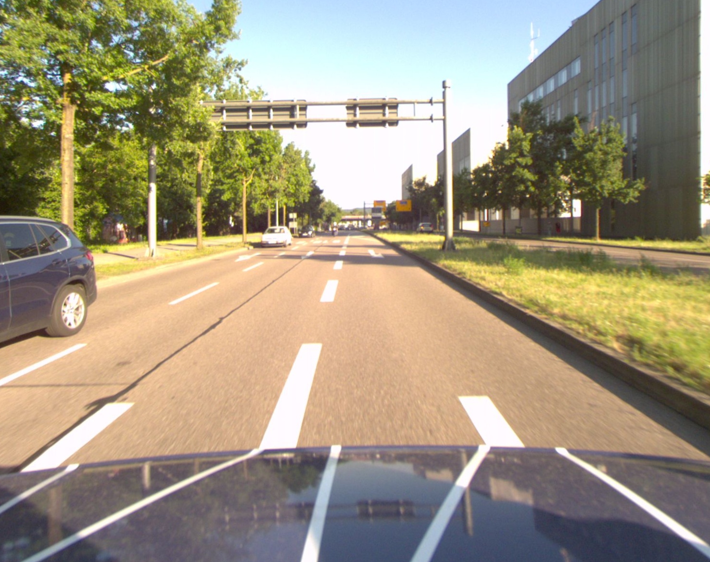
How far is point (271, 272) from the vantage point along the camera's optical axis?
14838 mm

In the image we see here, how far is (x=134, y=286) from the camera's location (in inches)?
479

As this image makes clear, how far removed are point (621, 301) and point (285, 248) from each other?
21.9 meters

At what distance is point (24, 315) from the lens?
17.7ft

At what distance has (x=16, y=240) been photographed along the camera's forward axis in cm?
552

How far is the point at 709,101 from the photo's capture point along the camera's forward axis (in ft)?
101

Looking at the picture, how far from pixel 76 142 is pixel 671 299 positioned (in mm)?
16384

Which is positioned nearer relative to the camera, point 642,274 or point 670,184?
point 642,274

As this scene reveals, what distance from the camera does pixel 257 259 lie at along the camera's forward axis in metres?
20.2

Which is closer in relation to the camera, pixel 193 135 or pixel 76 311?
pixel 76 311

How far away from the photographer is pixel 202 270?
1615cm

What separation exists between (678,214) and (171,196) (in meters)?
43.5

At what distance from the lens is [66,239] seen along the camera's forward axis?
21.8 ft

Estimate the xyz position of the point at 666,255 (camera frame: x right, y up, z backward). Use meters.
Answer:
(16.20, 1.44, -23.70)

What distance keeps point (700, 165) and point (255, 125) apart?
32034 mm

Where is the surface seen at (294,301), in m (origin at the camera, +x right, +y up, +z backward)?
(-1.33, -0.40, -9.28)

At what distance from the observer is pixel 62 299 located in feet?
20.1

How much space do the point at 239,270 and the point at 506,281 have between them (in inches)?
369

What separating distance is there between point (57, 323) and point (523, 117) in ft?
137

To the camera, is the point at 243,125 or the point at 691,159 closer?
the point at 243,125

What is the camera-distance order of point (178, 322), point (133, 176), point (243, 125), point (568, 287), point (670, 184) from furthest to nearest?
point (670, 184), point (133, 176), point (243, 125), point (568, 287), point (178, 322)

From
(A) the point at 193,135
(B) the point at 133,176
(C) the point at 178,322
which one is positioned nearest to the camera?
(C) the point at 178,322

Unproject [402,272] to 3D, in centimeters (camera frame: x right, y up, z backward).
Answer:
(147, 34, -1453)
